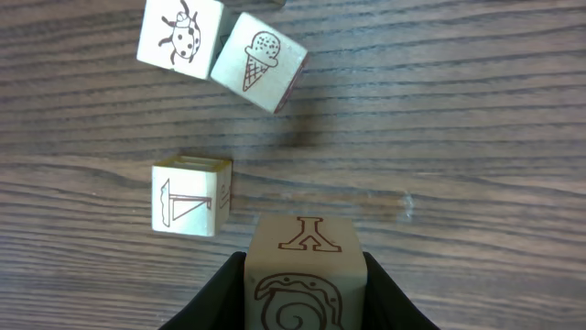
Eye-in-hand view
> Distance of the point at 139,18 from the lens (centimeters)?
That's 14.5 centimeters.
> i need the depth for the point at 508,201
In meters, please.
It's roughly 0.156 meters from the lens.
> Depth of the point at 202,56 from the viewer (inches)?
4.7 inches.
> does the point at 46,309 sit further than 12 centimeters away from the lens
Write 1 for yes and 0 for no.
1
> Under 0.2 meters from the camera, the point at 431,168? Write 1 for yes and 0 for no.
1
